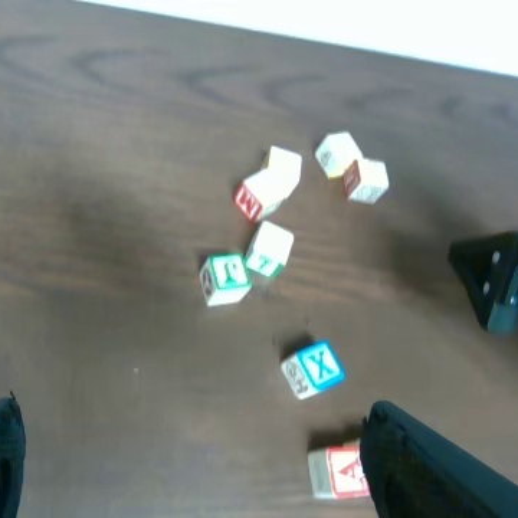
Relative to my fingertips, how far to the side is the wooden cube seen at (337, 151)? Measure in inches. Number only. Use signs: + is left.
-5
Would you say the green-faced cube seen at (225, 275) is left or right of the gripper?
right
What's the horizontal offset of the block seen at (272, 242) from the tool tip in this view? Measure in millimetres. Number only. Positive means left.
-64
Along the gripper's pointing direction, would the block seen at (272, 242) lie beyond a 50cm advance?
no
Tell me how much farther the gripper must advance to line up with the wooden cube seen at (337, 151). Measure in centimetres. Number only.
38
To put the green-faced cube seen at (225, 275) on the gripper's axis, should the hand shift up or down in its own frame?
down
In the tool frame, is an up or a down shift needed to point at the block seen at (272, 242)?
down
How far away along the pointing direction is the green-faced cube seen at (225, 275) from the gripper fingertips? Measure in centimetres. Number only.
25
